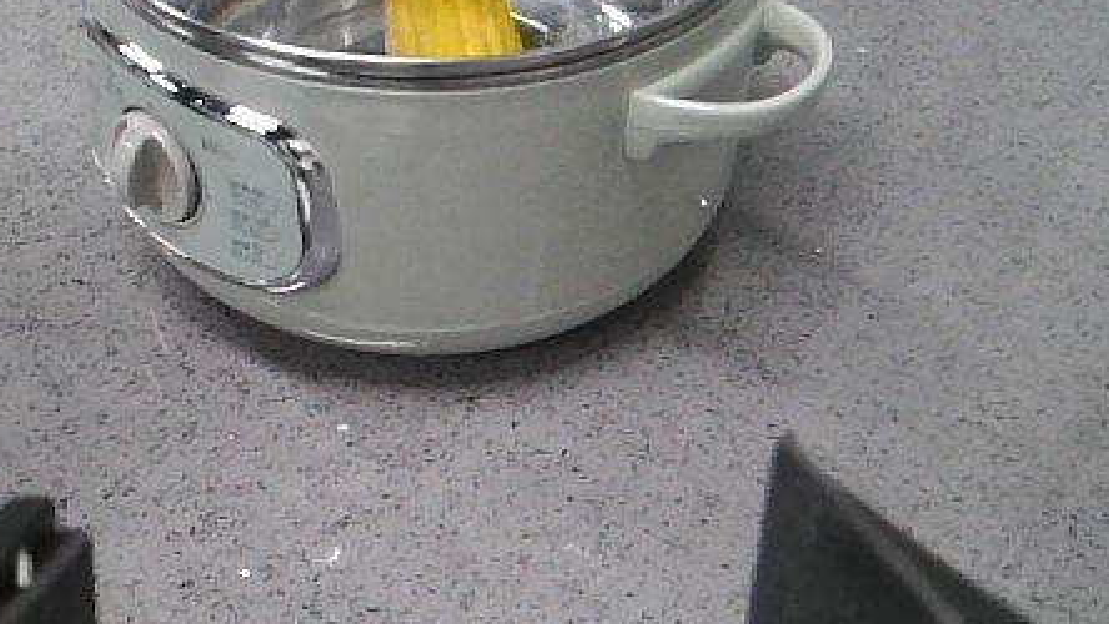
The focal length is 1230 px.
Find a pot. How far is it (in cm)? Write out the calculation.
Position in the image: (363, 198)
Edges: (88, 76), (813, 22)
Span in the image = sqrt((813 - 88)^2 + (76 - 22)^2) = 727 px
Real span: about 23.4 cm
Distance from the camera = focal length * real span / span in the image = 1230 * 23.4 / 727 = 39.6 cm
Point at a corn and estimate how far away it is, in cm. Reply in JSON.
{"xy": [445, 6], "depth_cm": 44.8}
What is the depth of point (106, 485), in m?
0.410
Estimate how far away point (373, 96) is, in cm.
34.5
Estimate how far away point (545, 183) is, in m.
0.371
